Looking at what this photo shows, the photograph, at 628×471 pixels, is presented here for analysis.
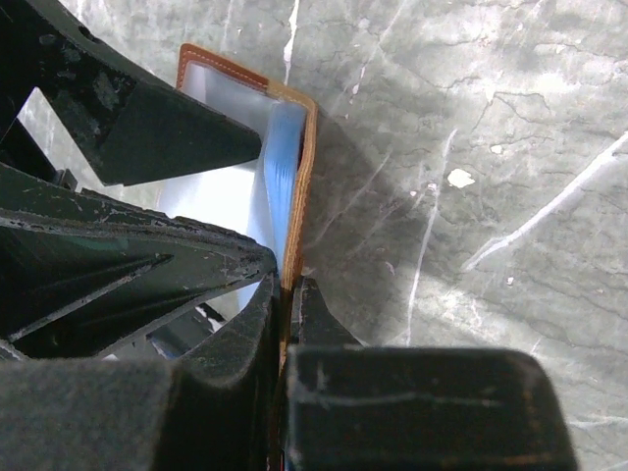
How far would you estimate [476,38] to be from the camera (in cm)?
12.9

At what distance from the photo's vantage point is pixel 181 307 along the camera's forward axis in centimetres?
14.2

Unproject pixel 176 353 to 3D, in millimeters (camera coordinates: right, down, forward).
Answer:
(-96, 82, 294)

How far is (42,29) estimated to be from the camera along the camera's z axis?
0.475 ft

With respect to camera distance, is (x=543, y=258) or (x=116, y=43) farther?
(x=116, y=43)

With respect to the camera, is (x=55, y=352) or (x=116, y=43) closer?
(x=55, y=352)

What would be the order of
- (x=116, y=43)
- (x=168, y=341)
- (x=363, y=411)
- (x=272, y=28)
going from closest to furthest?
(x=363, y=411)
(x=272, y=28)
(x=116, y=43)
(x=168, y=341)

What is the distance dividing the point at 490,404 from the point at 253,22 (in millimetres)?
189

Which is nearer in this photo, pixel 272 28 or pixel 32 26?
pixel 32 26

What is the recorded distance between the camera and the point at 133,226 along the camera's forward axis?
0.116 metres

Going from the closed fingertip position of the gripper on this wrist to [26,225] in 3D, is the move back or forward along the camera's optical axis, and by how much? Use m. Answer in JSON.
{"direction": "back", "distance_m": 0.050}

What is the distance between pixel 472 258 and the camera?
0.492 ft

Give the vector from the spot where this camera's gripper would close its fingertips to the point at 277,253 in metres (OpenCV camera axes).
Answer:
(-0.006, -0.012, 0.002)

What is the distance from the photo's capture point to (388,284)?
17.6 cm

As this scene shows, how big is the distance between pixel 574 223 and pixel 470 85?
0.172ft

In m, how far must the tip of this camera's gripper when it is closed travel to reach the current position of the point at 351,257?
0.043

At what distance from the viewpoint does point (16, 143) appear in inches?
6.26

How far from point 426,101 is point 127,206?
102mm

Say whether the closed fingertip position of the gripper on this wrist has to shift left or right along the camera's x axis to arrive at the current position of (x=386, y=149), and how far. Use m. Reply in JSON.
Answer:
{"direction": "right", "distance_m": 0.034}

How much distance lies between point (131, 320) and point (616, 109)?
0.514 ft

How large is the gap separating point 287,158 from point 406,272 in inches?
2.54

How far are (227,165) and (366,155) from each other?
6.8 cm

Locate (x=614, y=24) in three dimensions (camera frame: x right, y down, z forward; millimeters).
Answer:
(77, -54, 108)

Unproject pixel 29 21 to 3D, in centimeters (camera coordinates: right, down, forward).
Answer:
(-9.7, -7.3, 14.2)

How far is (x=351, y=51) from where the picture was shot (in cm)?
15.8

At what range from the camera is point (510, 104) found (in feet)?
0.422

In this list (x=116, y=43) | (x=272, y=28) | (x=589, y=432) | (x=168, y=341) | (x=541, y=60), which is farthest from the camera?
(x=168, y=341)
